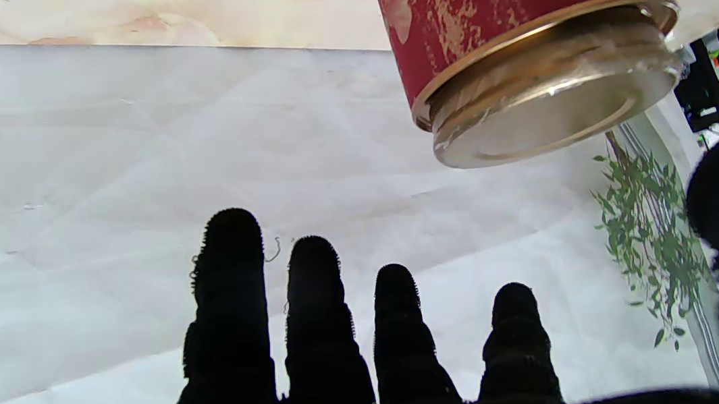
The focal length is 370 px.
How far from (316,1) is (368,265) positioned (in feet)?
0.76

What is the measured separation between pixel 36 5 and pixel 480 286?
0.42m

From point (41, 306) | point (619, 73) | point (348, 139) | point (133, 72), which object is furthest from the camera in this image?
point (348, 139)

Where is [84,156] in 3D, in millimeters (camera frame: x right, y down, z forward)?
(-198, -33, 286)

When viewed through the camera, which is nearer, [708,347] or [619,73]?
[619,73]

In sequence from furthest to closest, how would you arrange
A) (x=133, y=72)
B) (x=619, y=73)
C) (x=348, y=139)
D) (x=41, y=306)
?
(x=348, y=139), (x=133, y=72), (x=41, y=306), (x=619, y=73)

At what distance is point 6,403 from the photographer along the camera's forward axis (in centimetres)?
22.6

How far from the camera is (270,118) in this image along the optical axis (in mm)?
348

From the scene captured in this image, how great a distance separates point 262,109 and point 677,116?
806 mm

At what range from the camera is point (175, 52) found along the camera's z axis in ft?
1.02

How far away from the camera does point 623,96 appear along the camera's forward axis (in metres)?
0.11

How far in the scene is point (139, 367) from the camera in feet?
0.84

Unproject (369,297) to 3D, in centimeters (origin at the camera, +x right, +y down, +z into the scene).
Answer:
(1.0, 8.7, 33.7)

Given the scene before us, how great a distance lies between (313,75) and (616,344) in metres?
0.49

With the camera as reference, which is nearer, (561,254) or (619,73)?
(619,73)

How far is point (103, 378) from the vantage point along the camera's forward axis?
0.812ft

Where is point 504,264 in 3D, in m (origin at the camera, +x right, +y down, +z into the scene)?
(0.172, 0.074, 0.420)

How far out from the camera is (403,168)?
1.345 feet

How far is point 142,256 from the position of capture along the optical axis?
0.28 metres

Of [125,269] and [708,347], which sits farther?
[708,347]

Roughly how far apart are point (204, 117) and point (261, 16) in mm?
94

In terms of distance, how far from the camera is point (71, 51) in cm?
28.6

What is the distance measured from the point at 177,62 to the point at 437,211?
0.28m
